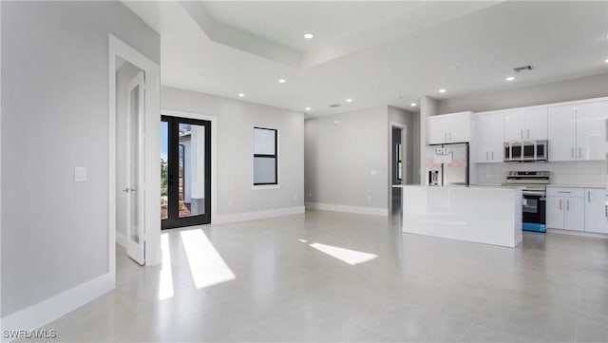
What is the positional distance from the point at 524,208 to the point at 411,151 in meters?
3.41

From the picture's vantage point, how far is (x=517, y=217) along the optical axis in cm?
476

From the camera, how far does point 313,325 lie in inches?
90.2

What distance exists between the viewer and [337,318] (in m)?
2.39

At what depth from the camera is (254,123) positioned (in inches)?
296

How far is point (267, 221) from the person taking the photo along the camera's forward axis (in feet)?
23.0

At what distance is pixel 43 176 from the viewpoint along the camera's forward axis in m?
2.33

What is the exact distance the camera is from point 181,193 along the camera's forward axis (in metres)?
6.38

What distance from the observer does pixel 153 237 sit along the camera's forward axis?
374cm

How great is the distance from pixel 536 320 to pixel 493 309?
279 millimetres

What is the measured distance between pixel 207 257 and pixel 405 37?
3.71m

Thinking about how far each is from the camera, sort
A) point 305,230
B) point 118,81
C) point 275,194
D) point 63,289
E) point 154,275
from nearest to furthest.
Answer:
1. point 63,289
2. point 154,275
3. point 118,81
4. point 305,230
5. point 275,194

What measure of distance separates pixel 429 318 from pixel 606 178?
5389mm

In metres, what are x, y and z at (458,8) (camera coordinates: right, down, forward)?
(1.63, -1.73, 3.36)

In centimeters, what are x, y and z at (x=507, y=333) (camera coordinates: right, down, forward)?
(139, 111, 217)

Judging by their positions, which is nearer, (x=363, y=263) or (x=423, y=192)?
(x=363, y=263)

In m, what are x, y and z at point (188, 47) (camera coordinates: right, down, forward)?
(-1.51, -1.62, 4.14)

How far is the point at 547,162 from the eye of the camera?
20.0 feet

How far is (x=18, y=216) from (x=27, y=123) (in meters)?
0.64

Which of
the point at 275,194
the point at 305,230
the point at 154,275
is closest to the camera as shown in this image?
the point at 154,275

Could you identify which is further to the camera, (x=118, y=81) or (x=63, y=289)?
(x=118, y=81)

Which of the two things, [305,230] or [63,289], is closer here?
[63,289]

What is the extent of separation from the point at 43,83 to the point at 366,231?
5.02 meters
